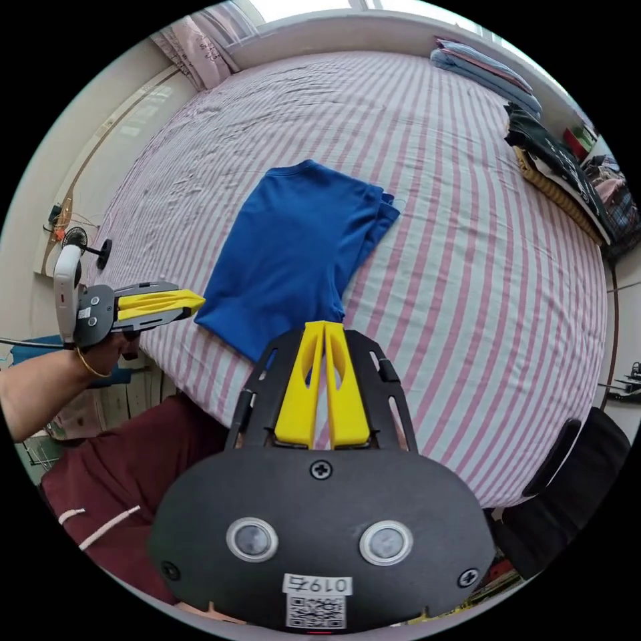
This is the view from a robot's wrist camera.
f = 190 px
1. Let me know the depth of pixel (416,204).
0.267 meters
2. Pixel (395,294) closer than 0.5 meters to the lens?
yes
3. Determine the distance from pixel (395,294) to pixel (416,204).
0.176 meters
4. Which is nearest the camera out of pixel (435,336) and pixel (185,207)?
pixel (435,336)
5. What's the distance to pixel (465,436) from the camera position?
0.218 meters
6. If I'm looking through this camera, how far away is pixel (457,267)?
0.247 meters
